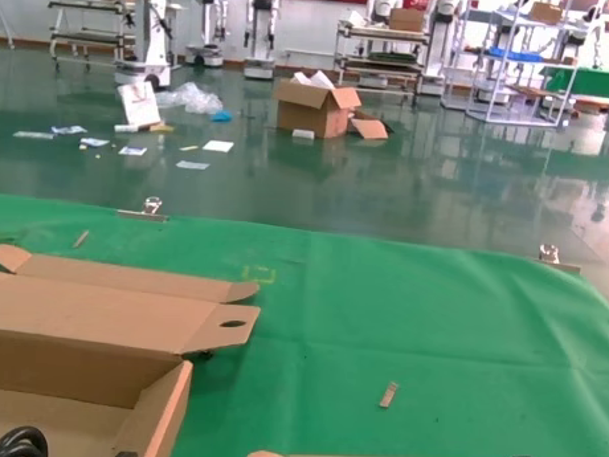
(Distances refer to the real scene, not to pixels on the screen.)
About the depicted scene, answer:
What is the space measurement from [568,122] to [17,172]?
5.068 m

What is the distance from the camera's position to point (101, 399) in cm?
39.6

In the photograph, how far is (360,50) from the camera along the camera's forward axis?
6.119m

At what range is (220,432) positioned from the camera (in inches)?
15.15

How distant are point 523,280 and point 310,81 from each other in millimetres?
3757

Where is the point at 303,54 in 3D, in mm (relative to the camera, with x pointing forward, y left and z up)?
(6210, 10, 2052)

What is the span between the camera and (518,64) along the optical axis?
17.872 feet

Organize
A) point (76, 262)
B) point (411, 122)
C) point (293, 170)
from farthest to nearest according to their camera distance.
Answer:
1. point (411, 122)
2. point (293, 170)
3. point (76, 262)

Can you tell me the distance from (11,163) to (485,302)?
3.111 meters

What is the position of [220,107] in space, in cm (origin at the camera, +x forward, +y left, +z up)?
(464.9, 75.1, 107.3)

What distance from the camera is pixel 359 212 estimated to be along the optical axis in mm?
2967

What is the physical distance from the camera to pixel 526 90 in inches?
209.08

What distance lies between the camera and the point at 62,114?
4.027 m

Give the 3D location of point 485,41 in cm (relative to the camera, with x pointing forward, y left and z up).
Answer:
(541.8, -185.8, 192.0)

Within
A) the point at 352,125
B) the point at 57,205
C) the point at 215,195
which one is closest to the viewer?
the point at 57,205

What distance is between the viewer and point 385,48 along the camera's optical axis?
6.061m

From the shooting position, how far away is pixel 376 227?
2.821 m

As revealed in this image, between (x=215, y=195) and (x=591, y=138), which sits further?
(x=591, y=138)

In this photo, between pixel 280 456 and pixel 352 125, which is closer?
pixel 280 456

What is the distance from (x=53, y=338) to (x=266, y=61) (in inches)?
247.03

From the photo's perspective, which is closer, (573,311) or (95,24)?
(573,311)

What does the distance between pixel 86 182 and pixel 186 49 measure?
400.9cm

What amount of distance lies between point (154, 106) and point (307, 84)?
3.985 feet
